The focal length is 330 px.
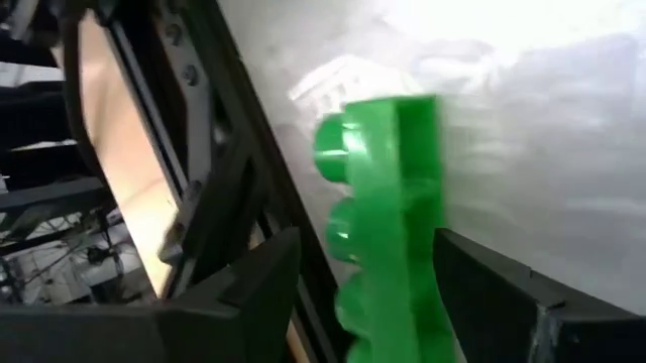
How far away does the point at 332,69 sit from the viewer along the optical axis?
0.136m

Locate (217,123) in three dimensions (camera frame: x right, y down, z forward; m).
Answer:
(-0.051, -0.029, 0.154)

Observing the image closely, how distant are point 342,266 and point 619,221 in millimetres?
105

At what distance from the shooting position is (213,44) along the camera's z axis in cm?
15.0

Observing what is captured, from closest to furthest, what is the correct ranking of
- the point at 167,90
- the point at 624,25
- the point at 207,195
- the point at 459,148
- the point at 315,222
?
the point at 624,25
the point at 459,148
the point at 207,195
the point at 315,222
the point at 167,90

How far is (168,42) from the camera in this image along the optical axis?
15.6 centimetres

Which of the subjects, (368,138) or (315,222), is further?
(315,222)

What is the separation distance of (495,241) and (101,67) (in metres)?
0.280

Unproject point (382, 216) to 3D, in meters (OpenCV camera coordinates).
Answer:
(0.018, 0.010, 0.104)

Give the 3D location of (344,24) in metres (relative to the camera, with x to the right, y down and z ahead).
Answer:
(0.007, -0.064, 0.129)

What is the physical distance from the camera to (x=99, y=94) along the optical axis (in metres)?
0.253

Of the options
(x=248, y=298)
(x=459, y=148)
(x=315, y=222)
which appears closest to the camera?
(x=248, y=298)

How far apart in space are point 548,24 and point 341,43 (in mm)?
70

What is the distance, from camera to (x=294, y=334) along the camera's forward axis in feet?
0.559

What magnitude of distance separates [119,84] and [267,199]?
0.162m

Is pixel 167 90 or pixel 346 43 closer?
pixel 346 43

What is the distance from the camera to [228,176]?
0.146m

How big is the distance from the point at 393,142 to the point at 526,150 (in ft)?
0.151

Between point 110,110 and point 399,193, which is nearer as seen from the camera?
point 399,193

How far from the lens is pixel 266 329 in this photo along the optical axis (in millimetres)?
72

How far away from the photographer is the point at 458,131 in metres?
0.115

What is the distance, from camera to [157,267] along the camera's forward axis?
26.9 centimetres

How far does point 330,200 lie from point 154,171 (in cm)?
15.0
